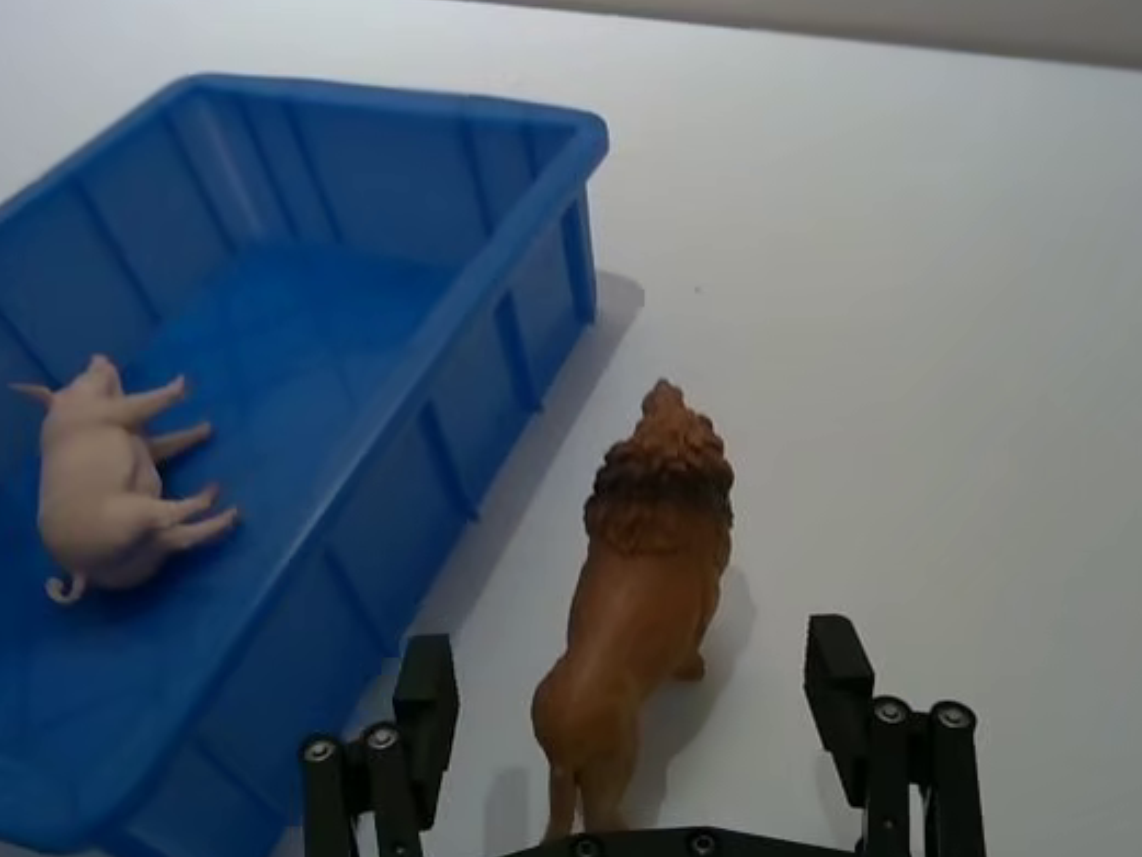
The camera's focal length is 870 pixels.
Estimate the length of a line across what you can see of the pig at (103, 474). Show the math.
Actual size ≈ 5.5 cm
Opposite edges: (38, 496), (199, 444)
Apparent size = √((199 - 38)² + (496 - 444)²) = 169 px
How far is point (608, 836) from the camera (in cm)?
11.3
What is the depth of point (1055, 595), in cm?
23.2
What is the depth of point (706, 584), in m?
0.196
